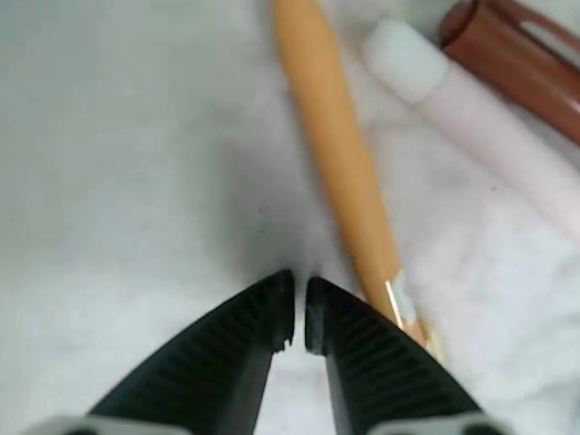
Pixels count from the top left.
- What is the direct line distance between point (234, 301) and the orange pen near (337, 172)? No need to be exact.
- about 38 millimetres
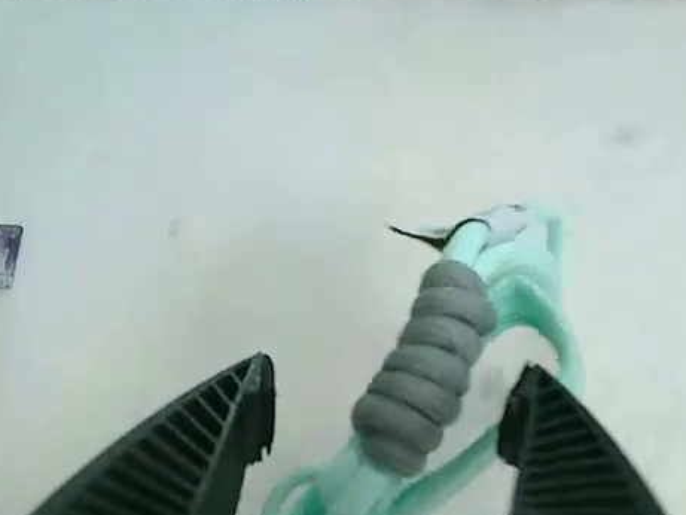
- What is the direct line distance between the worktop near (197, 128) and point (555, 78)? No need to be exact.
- about 240 millimetres
